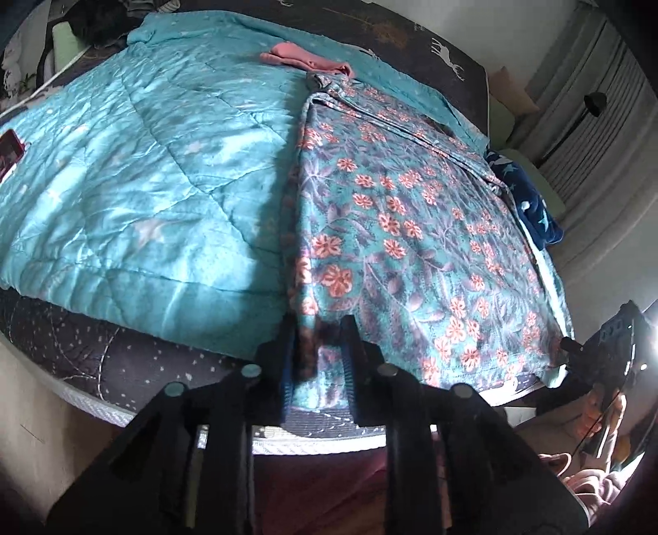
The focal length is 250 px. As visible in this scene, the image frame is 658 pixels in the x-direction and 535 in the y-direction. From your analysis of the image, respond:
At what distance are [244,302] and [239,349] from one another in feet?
0.078

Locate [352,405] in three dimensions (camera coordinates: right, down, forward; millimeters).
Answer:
(12, 49, 75)

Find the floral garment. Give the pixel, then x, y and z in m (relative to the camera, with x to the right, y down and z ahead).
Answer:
[403,230], at (0.064, -0.023, 0.182)

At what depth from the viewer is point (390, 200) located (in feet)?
0.647

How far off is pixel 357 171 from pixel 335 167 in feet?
0.069

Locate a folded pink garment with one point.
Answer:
(304, 60)

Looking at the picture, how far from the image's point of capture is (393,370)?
0.253 feet

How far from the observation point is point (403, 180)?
0.737ft

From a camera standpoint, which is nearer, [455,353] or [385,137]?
[455,353]

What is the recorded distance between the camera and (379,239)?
0.548 ft

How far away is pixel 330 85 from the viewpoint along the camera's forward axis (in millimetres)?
268

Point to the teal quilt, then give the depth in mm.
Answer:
(136, 173), 155 mm

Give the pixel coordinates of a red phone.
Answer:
[9, 150]

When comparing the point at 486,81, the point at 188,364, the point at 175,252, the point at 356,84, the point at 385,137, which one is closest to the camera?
the point at 188,364

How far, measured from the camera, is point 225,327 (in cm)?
11.1

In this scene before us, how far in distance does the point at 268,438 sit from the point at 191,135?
0.793ft

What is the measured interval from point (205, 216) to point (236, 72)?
0.394 m

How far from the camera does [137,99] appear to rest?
0.301m

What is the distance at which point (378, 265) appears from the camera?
0.152 metres

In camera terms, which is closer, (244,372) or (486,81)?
(244,372)

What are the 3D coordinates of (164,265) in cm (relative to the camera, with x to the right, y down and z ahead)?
(-8.0, 0.2, 11.5)
